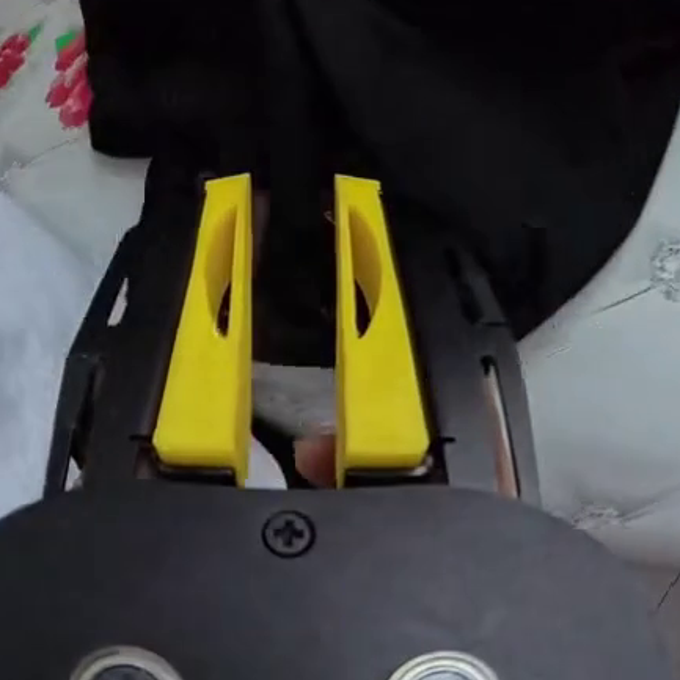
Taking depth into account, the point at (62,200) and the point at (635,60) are 0.474 metres apart.
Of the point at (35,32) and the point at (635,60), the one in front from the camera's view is the point at (635,60).
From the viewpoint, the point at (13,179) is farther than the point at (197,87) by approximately 0.082 metres.
